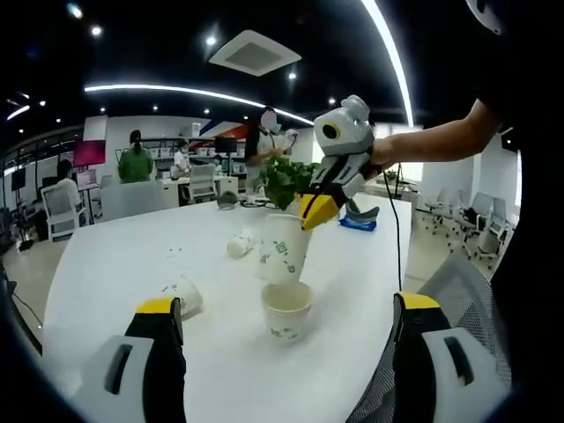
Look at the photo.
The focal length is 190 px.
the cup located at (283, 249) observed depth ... 0.215 m.
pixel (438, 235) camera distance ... 2.818 m.
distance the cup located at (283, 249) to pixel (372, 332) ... 0.236 m.
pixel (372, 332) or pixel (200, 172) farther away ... Pixel (200, 172).
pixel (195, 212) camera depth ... 0.956 m.
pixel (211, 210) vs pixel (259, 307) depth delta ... 0.688 m.
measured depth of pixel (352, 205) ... 0.866 m.
